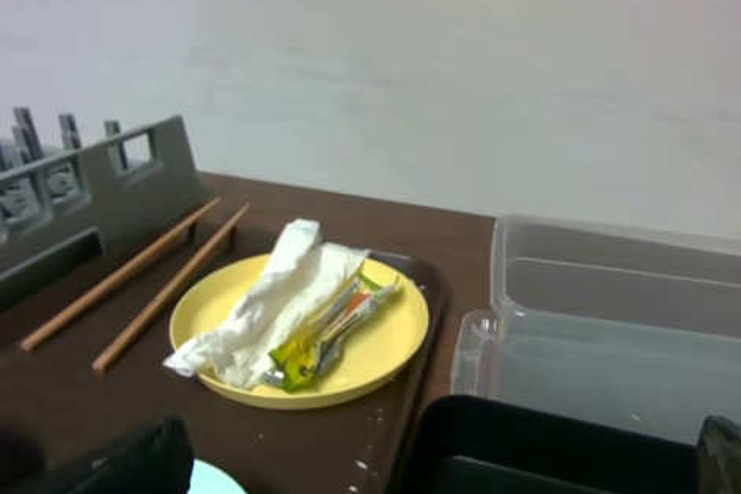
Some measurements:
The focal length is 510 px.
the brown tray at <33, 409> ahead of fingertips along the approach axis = 167mm
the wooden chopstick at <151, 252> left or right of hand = left
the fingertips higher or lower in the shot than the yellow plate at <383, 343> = lower
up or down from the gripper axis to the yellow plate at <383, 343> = down
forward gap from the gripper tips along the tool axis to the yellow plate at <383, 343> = 251mm
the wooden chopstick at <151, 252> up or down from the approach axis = down
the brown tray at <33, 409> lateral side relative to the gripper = left
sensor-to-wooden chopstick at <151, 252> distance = 452mm
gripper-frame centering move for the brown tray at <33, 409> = left: 241mm / down: 128mm
